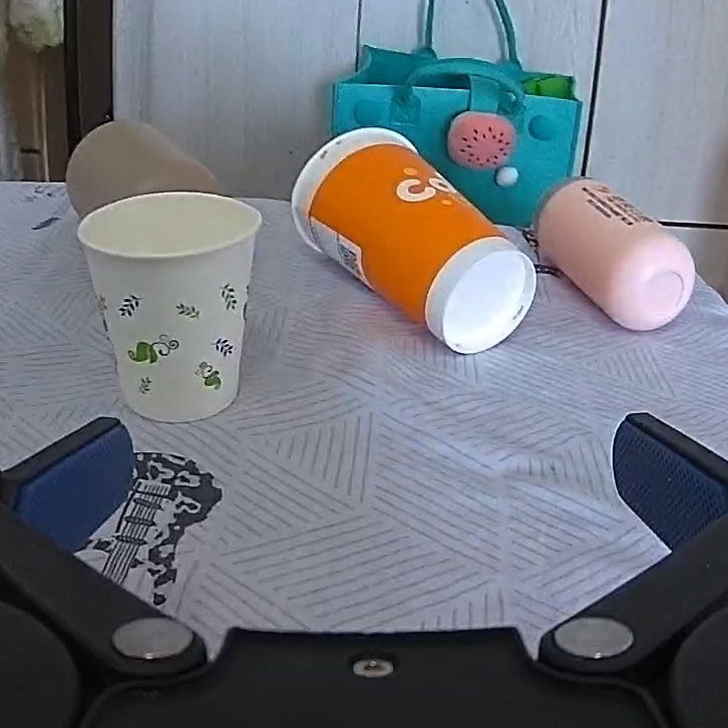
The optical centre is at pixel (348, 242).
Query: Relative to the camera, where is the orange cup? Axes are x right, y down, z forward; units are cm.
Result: (0.4, -2.6, 39.6)
